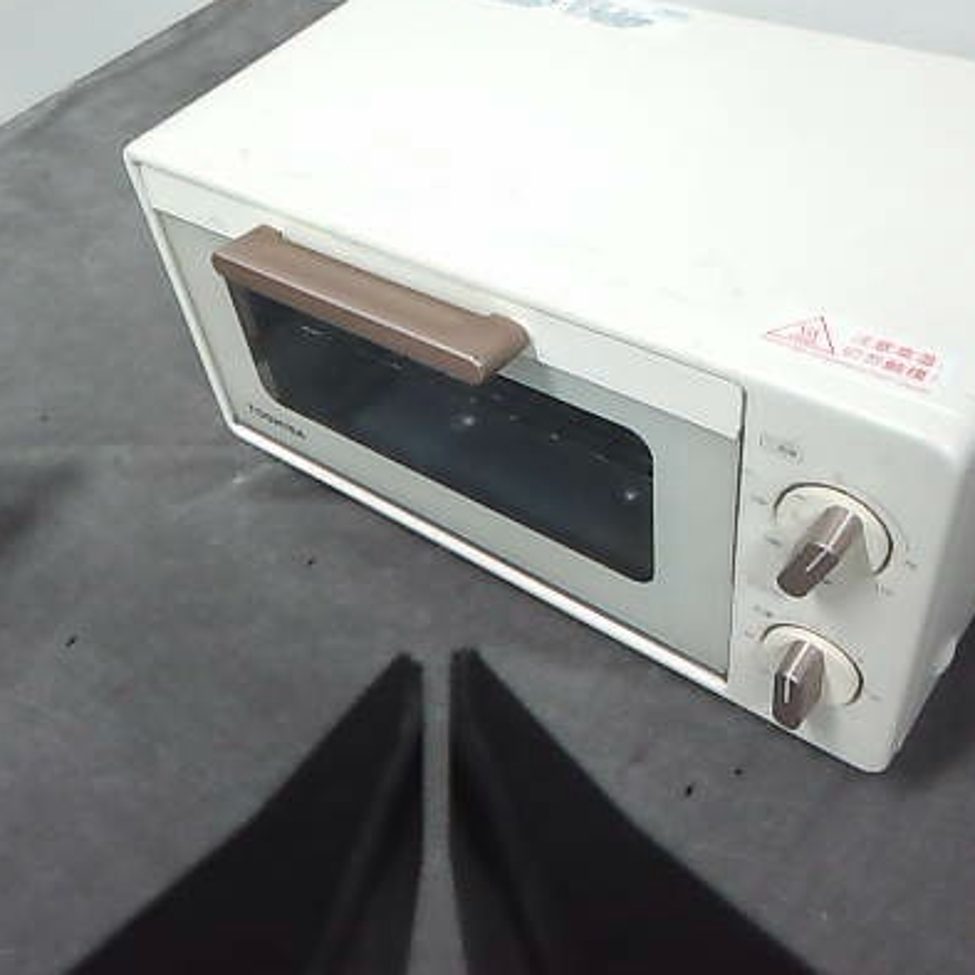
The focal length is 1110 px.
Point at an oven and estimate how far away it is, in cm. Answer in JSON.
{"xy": [657, 303], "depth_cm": 35.9}
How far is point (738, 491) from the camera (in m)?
0.369
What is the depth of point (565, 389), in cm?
39.4
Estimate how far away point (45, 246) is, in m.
0.813
